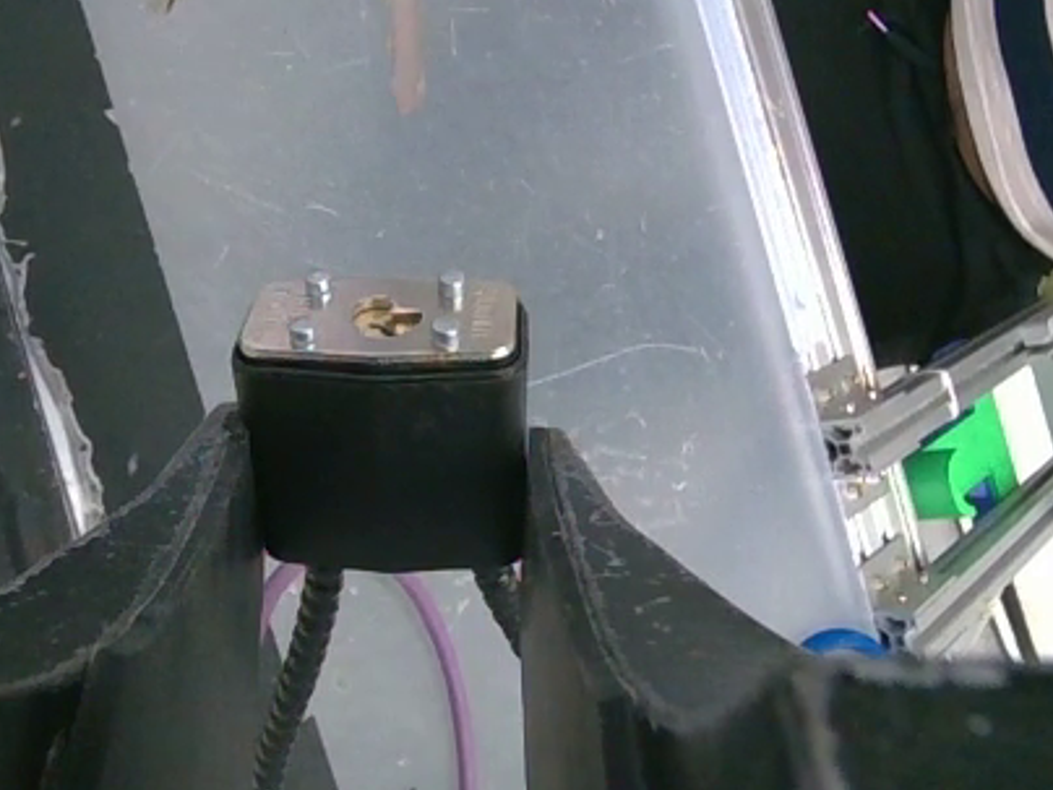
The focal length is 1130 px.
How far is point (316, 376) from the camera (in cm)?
12.2
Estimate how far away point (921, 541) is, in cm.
72.1
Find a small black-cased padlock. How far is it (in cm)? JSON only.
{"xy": [379, 358], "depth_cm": 12.1}
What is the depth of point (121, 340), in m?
0.386
